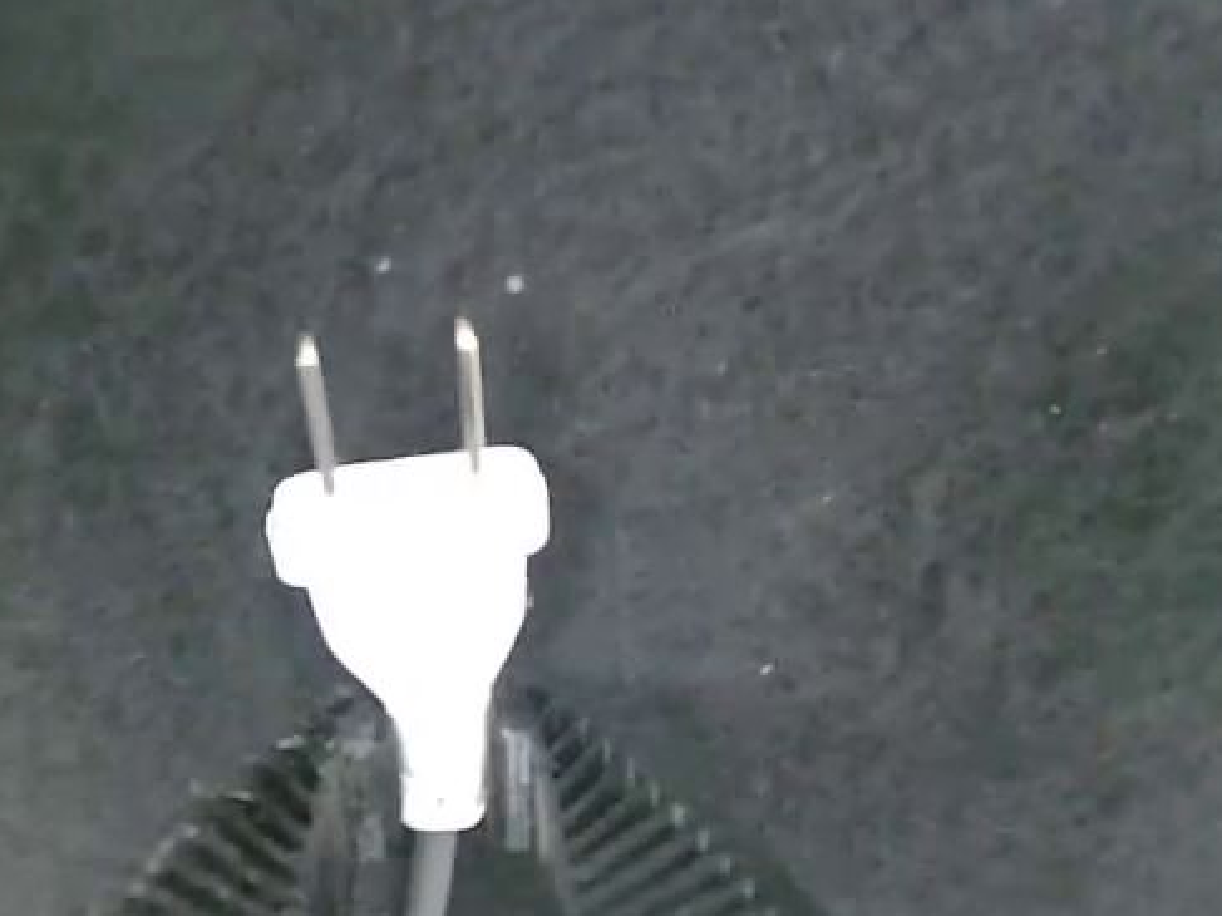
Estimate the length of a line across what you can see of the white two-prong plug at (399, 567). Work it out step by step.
Real size ≈ 2.5 cm
Opposite edges: (266, 541), (527, 592)
Size in the image = sqrt((527 - 266)^2 + (592 - 541)^2) = 266 px
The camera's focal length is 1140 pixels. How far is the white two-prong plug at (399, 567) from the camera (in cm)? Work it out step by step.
Depth = focal length * real size / size in the image = 1140 * 2.5 / 266 = 10.7 cm
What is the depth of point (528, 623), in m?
0.115
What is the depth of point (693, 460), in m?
0.110
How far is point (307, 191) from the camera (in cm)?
9.9
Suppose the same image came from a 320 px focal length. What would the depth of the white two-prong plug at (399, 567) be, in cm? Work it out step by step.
Depth = focal length * real size / size in the image = 320 * 2.5 / 266 = 3.0 cm
